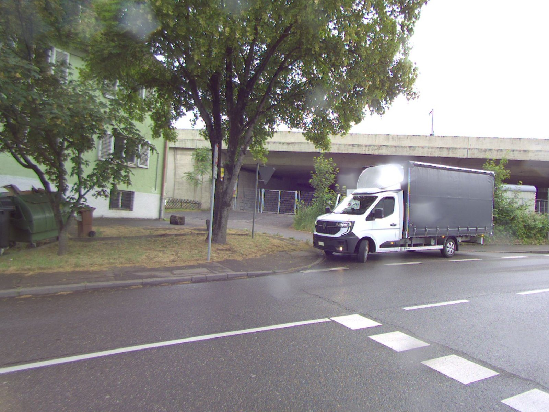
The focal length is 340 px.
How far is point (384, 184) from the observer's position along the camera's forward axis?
441 inches

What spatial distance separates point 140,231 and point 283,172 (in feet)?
99.9

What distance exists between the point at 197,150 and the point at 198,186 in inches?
128

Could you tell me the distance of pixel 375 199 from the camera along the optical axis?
10.8 metres

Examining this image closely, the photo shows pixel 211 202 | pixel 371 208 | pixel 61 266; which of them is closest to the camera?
pixel 61 266

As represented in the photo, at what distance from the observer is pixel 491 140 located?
27.7 metres

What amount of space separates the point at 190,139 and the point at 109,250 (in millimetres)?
24307

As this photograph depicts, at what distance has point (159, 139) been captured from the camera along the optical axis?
18309 mm

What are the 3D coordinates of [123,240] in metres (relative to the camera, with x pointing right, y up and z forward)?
(-4.70, -1.03, 10.75)

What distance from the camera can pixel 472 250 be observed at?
14050 millimetres

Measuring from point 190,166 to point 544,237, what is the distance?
90.9 feet

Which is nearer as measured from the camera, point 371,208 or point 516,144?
point 371,208

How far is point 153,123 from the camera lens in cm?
1488

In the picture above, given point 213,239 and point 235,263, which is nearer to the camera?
point 235,263

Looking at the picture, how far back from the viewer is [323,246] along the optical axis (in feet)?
35.7

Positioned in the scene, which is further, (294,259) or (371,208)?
(371,208)

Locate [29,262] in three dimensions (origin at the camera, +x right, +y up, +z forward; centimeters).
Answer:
(-560, -124, 795)

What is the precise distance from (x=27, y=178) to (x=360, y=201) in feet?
43.4

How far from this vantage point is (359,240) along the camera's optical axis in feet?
34.3

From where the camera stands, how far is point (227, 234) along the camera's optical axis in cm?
1276

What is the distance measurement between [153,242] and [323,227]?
213 inches

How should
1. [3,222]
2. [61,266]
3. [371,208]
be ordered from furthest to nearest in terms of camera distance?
[371,208] → [3,222] → [61,266]

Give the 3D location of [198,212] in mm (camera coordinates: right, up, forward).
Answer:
(-5760, -453, 26101)
